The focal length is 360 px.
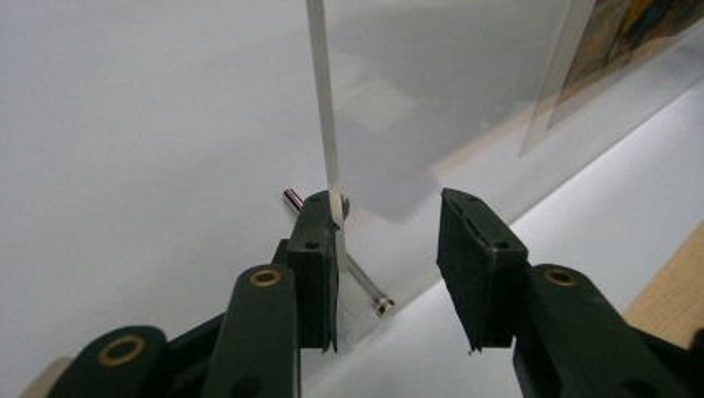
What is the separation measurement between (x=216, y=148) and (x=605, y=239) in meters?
0.193

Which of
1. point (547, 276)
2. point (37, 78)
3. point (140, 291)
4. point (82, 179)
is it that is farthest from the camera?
point (37, 78)

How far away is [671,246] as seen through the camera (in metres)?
0.175

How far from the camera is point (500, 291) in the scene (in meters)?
0.076

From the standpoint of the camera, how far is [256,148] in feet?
0.580

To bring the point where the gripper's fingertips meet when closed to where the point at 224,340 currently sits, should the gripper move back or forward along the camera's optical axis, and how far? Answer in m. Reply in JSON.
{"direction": "back", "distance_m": 0.057}

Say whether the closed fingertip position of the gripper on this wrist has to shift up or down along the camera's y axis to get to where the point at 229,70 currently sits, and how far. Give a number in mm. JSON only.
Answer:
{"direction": "up", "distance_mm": 81}

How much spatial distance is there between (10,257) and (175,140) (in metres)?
0.077

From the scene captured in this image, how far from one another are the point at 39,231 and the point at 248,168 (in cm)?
8.5

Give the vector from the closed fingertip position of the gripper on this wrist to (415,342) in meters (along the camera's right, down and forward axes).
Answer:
(0.014, 0.047, 0.023)

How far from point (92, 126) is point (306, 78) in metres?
0.110

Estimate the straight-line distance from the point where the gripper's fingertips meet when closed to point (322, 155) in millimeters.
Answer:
77

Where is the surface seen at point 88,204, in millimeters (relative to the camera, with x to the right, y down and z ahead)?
(-110, 2, 150)

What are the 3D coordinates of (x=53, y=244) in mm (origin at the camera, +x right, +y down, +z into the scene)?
(-116, 18, 139)

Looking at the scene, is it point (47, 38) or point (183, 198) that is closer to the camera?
point (183, 198)

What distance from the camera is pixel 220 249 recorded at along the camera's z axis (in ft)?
0.482

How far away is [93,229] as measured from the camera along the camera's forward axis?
0.473 ft

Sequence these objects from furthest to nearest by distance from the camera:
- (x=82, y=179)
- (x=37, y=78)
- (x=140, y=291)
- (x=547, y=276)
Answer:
1. (x=37, y=78)
2. (x=82, y=179)
3. (x=140, y=291)
4. (x=547, y=276)

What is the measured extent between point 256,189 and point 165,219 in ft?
0.130

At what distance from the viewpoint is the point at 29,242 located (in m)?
0.138

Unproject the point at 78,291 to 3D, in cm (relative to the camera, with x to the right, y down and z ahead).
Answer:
(-10.1, 3.4, 13.1)

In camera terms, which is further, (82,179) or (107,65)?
(107,65)

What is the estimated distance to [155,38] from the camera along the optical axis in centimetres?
21.0

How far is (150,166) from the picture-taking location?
0.164 m

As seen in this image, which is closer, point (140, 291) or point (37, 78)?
point (140, 291)

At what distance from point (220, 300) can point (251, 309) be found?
3.25 inches

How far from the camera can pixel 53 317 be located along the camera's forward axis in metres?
0.126
